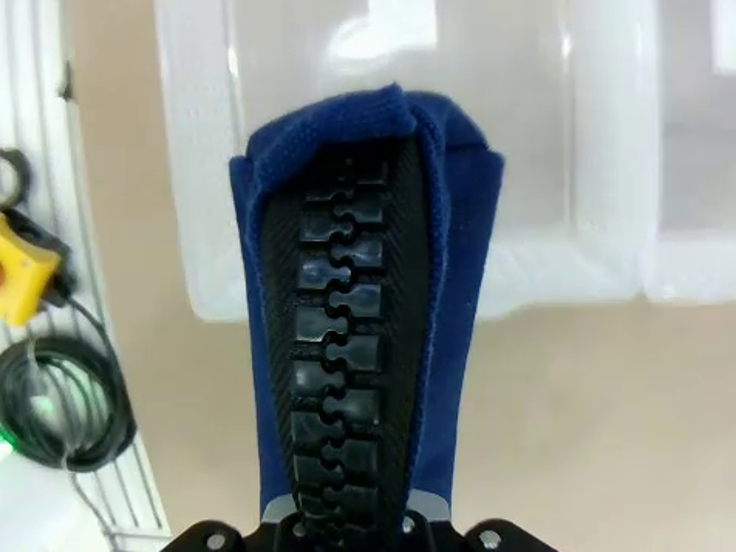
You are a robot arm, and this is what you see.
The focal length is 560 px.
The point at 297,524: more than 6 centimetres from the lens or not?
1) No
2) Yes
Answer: 2) Yes
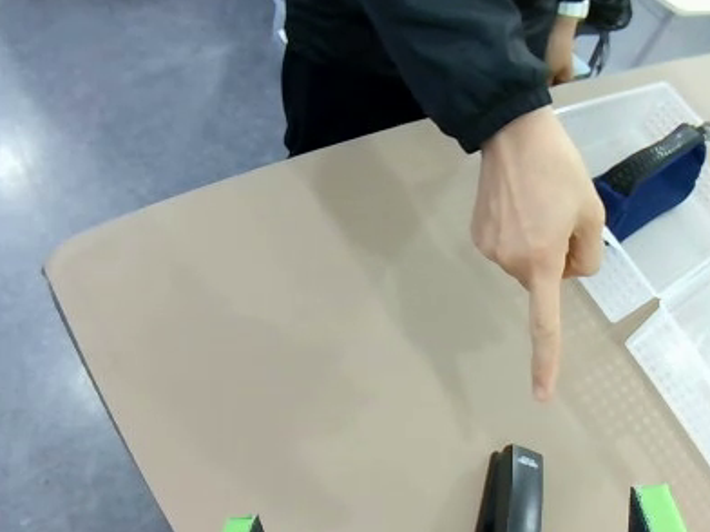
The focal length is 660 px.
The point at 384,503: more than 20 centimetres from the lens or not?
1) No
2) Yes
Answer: 2) Yes
